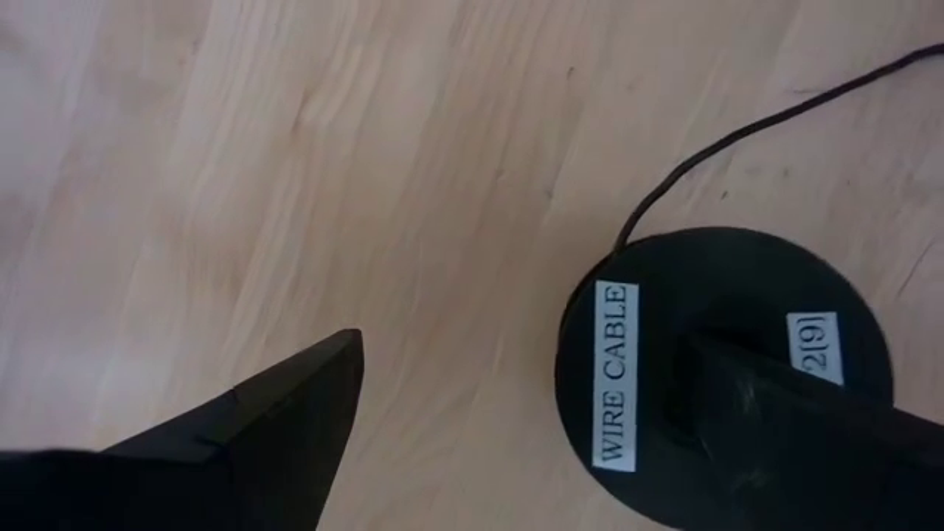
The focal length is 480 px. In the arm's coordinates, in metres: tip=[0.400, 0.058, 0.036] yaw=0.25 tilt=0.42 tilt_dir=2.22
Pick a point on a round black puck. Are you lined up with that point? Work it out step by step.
Round black puck: pixel (680, 297)
Spot straight below the gripper: (528, 338)
Error right in the image: about 0.036 m
Error up in the image: about 0.012 m
Image right, in the arm's axes = (cos(yaw), sin(yaw)) = (cos(0.25), sin(0.25)) = (0.969, 0.247)
Image up, in the arm's axes = (-sin(yaw), cos(yaw)) = (-0.247, 0.969)
Move = error right * image right + error up * image up = 0.036 * (0.969, 0.247) + 0.012 * (-0.247, 0.969) = (0.032, 0.021) m
Goal = tip + move = (0.400, 0.058) + (0.032, 0.021) = (0.432, 0.079) m
Length of the move = sqrt(0.032^2 + 0.021^2) = 0.038 m
Lined up (within 0.02 m)? 0.038 >= 0.02, so no
